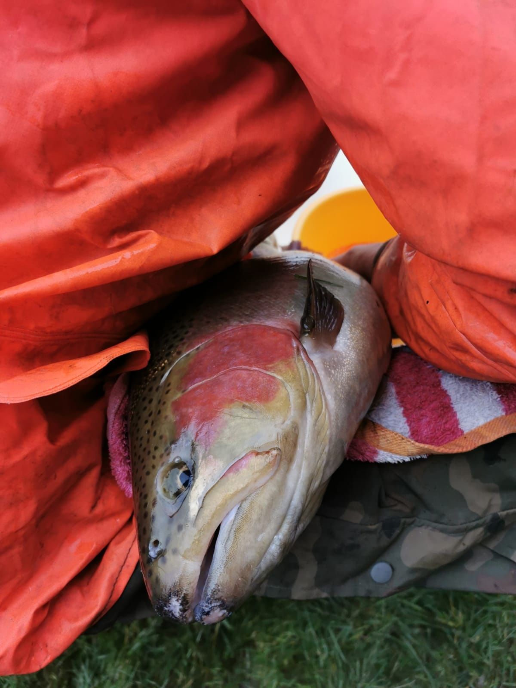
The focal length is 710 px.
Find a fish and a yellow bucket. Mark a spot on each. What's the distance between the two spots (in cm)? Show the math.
Fish: at (246, 422), depth ≈ 46.1 cm
Yellow bucket: at (342, 223), depth ≈ 98.3 cm
Gap in the image plane ≈ 25.0 cm
Depth gap = 98.3 − 46.1 = 52.2 cm
Distance = √(gap in the image plane² + depth gap²) = √(25.0² + 52.2²) = 57.9 cm
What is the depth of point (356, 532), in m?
0.580
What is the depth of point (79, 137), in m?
0.415
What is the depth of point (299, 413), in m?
0.472
